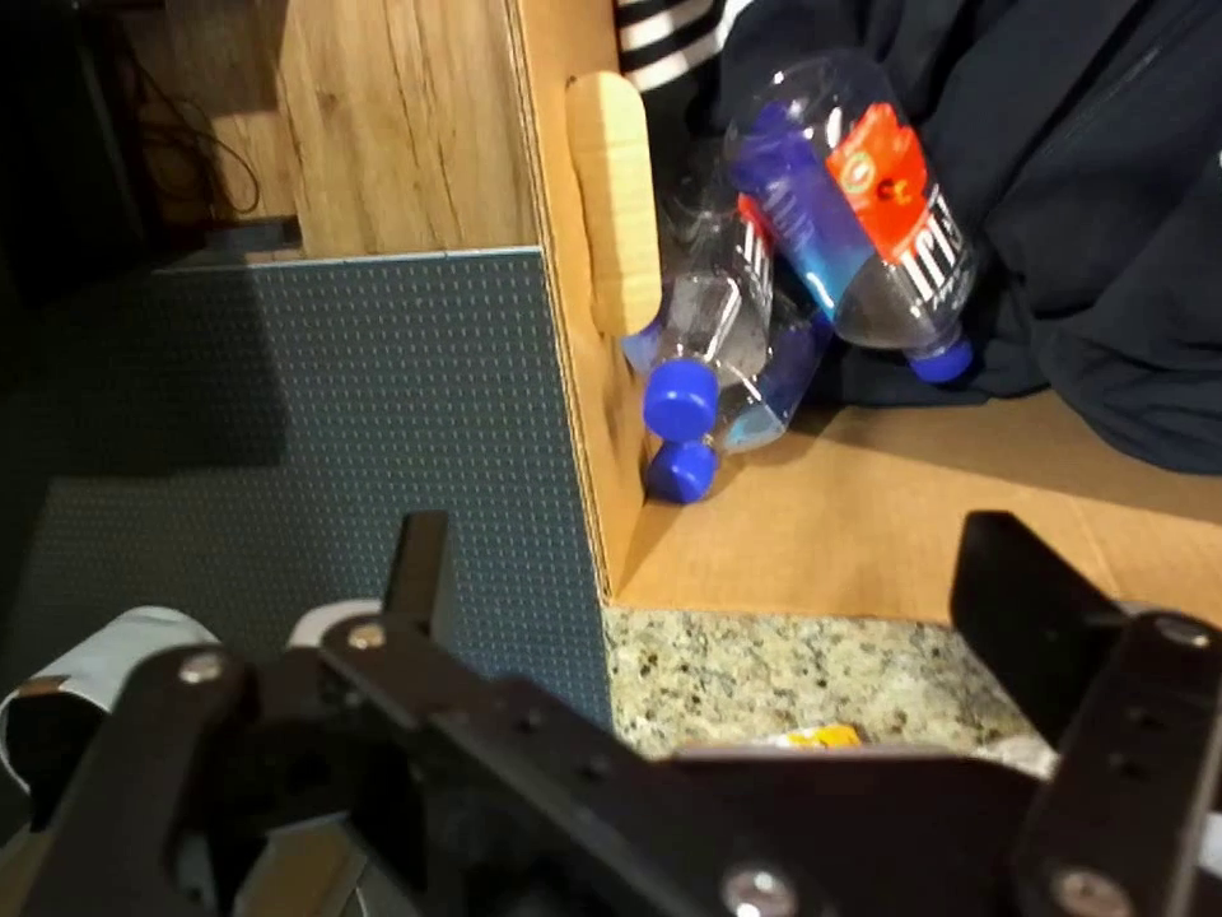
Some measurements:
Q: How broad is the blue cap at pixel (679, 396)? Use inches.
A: 1.1 inches
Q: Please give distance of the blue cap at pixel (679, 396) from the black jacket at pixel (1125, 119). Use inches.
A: 8.1 inches
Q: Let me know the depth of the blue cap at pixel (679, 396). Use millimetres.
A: 379 millimetres
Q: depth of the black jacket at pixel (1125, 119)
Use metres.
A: 0.367 metres
